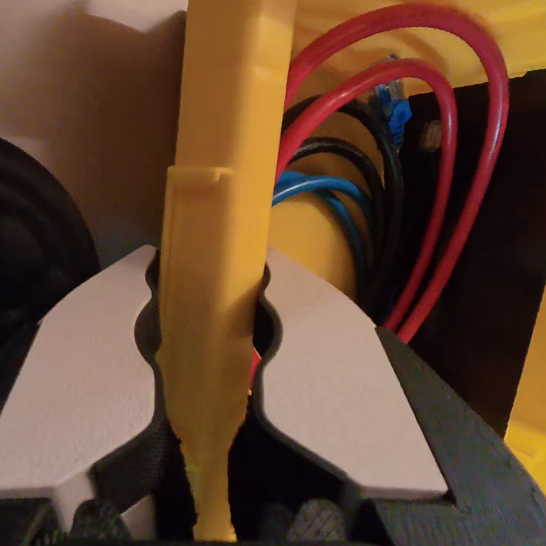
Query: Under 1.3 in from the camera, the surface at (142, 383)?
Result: No.
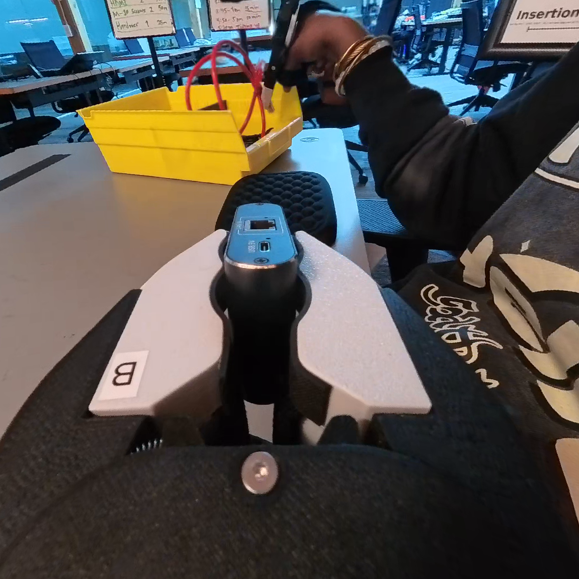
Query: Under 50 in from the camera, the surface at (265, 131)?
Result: Yes.
